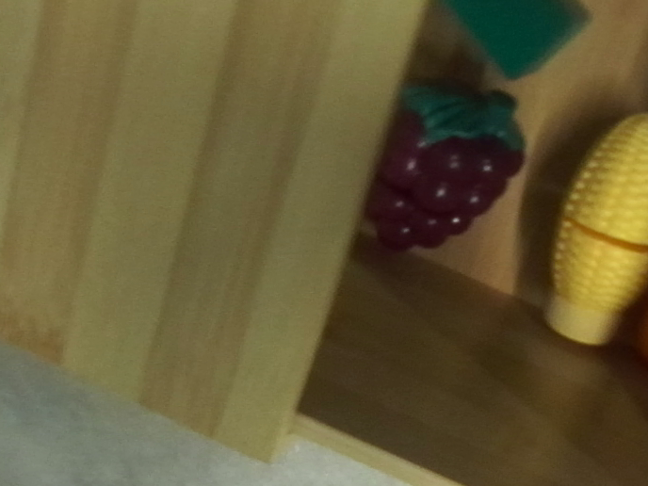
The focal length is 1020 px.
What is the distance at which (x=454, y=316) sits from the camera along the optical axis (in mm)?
330

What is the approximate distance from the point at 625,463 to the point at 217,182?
13.1 centimetres

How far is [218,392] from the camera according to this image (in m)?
0.247

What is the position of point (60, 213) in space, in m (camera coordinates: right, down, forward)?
(-0.059, -0.006, 0.250)

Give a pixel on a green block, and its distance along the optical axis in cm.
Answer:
(510, 3), 30.1 cm

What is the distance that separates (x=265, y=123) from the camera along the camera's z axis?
0.226 meters

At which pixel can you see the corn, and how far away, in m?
(616, 218), 0.311 m

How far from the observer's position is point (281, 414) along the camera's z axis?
0.792 ft

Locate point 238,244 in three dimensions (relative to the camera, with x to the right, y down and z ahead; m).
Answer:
(-0.018, 0.001, 0.236)

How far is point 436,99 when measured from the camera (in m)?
0.326

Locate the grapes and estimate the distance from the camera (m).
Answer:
[445,175], 0.328 m

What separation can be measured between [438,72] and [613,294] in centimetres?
9.3

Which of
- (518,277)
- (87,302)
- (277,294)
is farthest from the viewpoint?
(518,277)

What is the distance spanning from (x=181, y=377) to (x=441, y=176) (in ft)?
0.389

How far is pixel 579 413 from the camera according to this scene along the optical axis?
0.939 ft

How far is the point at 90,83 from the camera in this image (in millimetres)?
239

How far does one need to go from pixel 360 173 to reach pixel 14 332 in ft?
0.335

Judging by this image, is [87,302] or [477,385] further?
[477,385]

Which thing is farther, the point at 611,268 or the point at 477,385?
the point at 611,268

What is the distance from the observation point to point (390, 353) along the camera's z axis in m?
0.292
